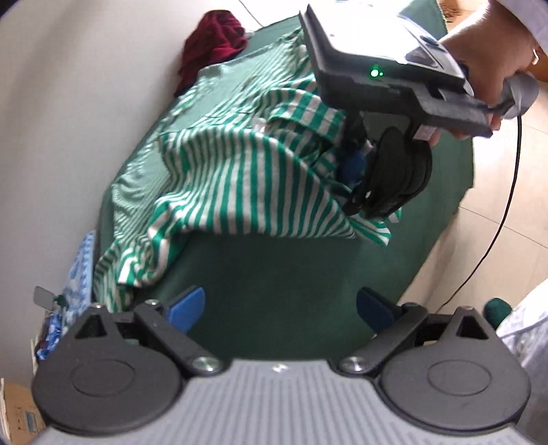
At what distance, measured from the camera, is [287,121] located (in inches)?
8.64

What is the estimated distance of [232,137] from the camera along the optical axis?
23.9 centimetres

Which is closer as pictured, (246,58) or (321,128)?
(321,128)

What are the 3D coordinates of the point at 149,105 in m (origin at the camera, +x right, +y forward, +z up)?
(-0.447, 0.712, 0.432)

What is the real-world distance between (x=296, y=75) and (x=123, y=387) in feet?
1.058

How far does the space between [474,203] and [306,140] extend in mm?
867

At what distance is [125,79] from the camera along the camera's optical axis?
61.8 centimetres

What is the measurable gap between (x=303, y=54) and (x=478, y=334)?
34.2 centimetres

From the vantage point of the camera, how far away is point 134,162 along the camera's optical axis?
1.902 ft

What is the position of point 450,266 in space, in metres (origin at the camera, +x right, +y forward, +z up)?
(0.586, 0.722, -0.121)

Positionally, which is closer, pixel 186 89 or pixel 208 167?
pixel 208 167

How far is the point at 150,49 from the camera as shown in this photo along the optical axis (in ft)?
2.020

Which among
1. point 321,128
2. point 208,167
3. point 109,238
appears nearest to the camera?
point 321,128

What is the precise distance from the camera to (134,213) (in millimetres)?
383

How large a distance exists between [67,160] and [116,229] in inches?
20.43

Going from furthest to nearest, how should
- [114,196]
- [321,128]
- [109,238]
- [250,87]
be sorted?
[114,196] → [109,238] → [250,87] → [321,128]

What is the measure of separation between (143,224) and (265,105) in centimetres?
23.5

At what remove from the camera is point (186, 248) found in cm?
23.2

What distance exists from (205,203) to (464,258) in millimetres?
855

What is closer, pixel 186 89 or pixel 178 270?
pixel 178 270

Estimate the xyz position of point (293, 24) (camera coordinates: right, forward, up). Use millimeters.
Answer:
(35, 472, 512)

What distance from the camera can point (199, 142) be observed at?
274mm

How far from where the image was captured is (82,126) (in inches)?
23.42
